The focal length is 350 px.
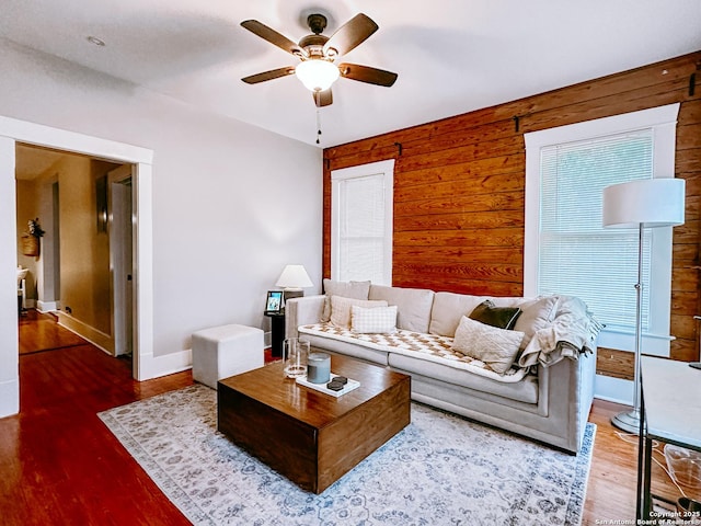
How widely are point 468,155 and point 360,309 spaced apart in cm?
205

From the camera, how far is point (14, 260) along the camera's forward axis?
2.64 m

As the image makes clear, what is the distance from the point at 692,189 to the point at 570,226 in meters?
0.85

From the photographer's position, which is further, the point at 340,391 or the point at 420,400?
the point at 420,400

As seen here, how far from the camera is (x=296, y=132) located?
14.8 feet

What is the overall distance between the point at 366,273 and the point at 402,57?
8.91 feet

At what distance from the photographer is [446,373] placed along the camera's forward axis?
103 inches

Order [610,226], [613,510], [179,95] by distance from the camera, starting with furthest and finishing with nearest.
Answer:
[179,95] > [610,226] > [613,510]

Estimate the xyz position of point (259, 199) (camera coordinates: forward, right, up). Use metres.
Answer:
(4.41, -1.15, 0.79)

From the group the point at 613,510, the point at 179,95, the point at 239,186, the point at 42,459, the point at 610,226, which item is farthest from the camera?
the point at 239,186

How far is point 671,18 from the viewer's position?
7.43ft

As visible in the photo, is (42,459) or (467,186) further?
(467,186)

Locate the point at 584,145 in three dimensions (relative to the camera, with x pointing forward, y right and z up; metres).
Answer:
(3.16, 2.11, 1.06)

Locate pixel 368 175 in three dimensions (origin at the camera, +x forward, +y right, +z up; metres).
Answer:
(4.73, 0.24, 1.17)

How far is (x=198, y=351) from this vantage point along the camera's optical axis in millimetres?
3252

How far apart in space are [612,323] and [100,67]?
4.91 metres

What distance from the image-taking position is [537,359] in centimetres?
223

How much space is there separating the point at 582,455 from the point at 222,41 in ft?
12.0

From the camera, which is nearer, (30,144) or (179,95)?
(30,144)

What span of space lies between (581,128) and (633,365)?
2.09 m

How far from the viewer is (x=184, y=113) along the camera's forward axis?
3.63 meters

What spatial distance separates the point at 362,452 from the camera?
6.58 ft

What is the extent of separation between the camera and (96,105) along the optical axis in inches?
120
